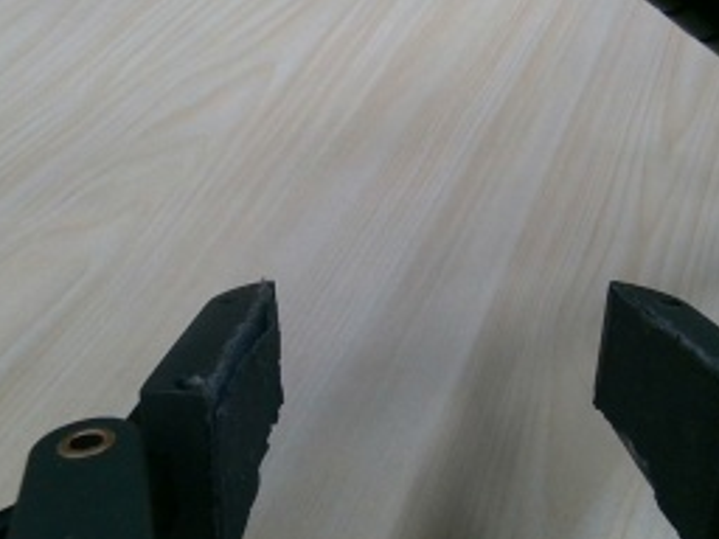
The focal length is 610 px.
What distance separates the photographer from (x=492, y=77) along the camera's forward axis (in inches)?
10.20

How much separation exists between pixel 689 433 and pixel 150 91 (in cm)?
24.7

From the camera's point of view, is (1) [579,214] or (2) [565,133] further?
(2) [565,133]

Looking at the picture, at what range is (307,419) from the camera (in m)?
0.164

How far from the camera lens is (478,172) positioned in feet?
0.729

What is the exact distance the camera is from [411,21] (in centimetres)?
29.0

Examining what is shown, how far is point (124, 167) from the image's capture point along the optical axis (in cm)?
23.2

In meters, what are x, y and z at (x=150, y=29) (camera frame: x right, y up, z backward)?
(-0.098, 0.112, -0.293)

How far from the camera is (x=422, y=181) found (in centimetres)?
22.1

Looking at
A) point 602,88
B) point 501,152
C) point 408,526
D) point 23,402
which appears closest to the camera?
point 408,526

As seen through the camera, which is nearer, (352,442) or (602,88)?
(352,442)

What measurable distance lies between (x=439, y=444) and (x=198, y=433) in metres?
0.100

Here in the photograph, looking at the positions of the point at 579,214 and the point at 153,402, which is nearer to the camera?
the point at 153,402

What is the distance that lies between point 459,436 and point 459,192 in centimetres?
9.2

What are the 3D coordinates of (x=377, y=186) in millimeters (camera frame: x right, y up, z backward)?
(7, 30, -220)

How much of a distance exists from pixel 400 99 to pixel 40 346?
0.525 feet

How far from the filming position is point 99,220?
0.707 feet

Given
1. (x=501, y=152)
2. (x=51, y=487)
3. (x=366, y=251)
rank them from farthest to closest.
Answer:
(x=501, y=152), (x=366, y=251), (x=51, y=487)

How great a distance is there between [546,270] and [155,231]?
5.15 inches

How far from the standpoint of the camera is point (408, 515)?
0.147 metres

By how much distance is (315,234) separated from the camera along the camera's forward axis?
207 mm

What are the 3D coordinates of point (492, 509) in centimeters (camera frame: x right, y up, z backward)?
(3.3, -5.9, -14.6)

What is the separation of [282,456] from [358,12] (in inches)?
8.72
